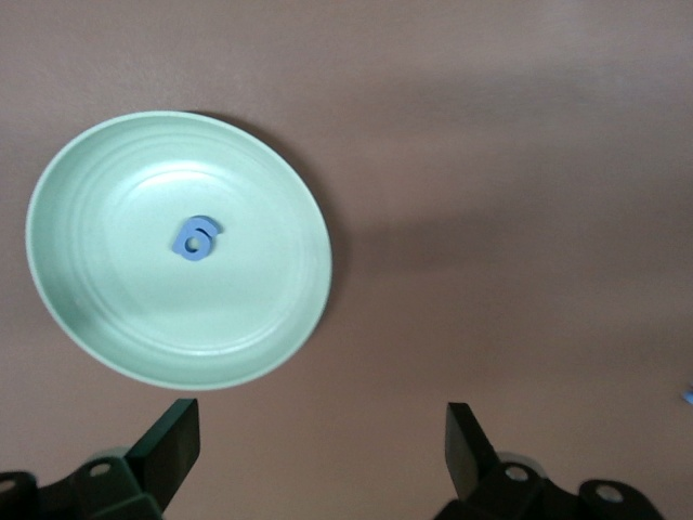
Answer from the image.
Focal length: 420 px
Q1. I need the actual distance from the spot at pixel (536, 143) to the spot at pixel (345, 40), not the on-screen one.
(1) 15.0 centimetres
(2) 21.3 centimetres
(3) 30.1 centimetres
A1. (1) 15.0 centimetres

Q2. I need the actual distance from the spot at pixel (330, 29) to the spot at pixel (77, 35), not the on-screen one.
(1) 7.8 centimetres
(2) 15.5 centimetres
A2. (2) 15.5 centimetres

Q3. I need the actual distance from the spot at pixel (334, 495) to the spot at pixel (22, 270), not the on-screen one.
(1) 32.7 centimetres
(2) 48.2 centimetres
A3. (1) 32.7 centimetres

